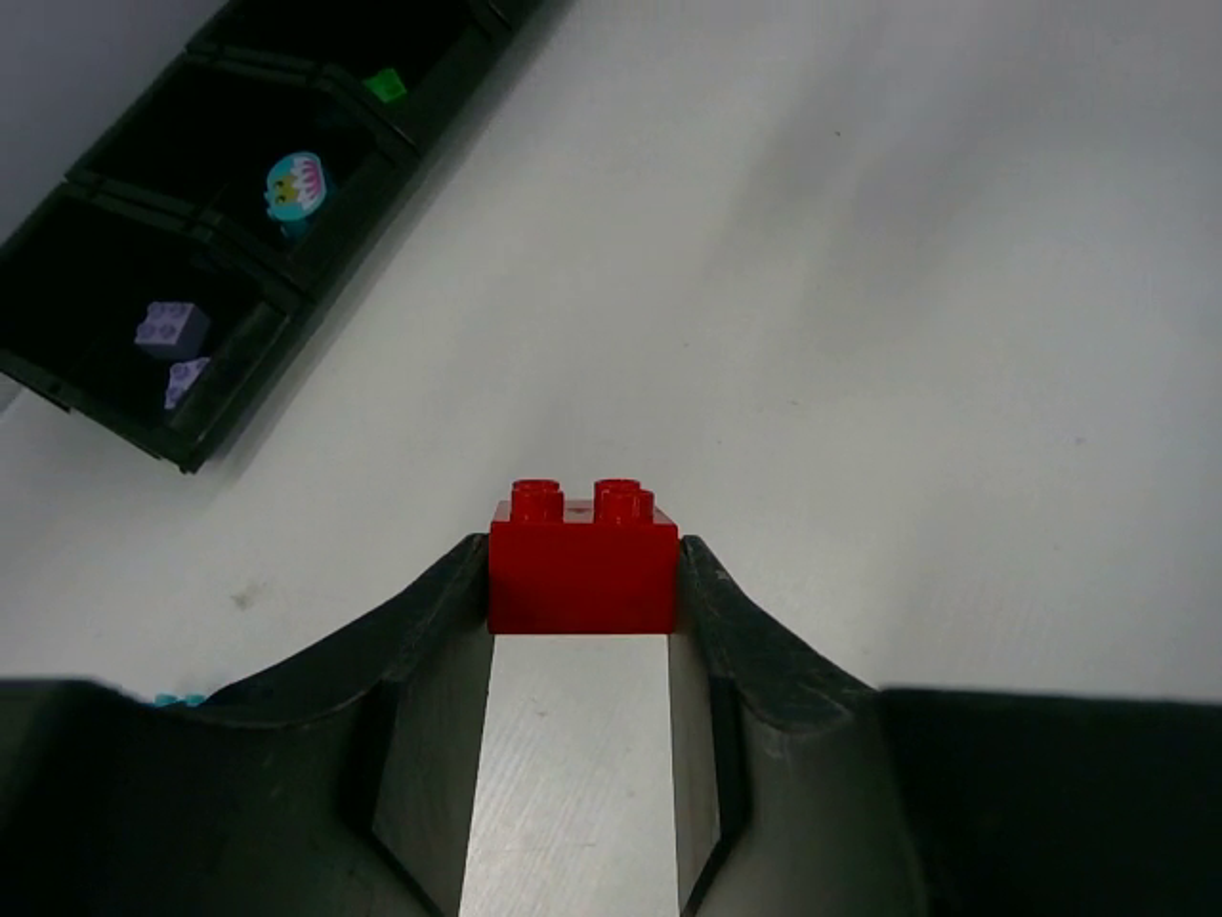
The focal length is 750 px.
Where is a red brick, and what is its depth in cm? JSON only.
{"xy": [583, 566], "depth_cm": 12.3}
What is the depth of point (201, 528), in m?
0.422
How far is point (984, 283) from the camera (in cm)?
38.7
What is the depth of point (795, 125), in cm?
46.3
